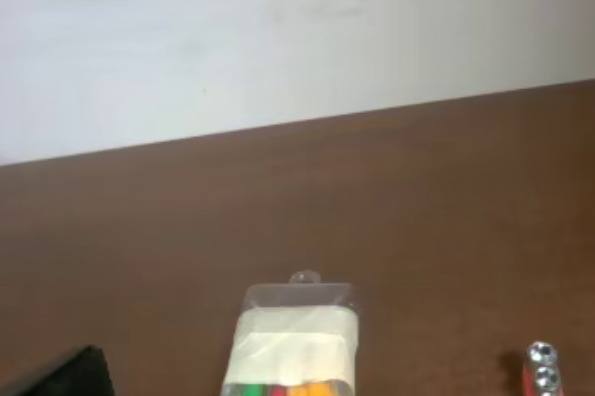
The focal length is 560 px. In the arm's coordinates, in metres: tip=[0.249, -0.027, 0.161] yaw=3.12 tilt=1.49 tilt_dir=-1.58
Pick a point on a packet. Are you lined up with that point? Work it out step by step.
Packet: pixel (285, 376)
Where the gripper would land if it went straight down: below the image
Error right in the image ≈ -0.058 m
Error up in the image ≈ 0.126 m
Image right, in the arm's axes = (cos(yaw), sin(yaw)) = (cos(3.12), sin(3.12)) = (-1.000, 0.022)
Image up, in the arm's axes = (-sin(yaw), cos(yaw)) = (-0.022, -1.000)
Move = error right × image right + error up × image up = -0.058 × (-1.000, 0.022) + 0.126 × (-0.022, -1.000) = (0.055, -0.127) m
New position = tip + move = (0.249, -0.027) + (0.055, -0.127) = (0.304, -0.154) m
Length of the move = √(0.055² + (-0.127)²) = 0.138 m
Lined up (within 0.02 m)? 0.138 ≥ 0.02, so no
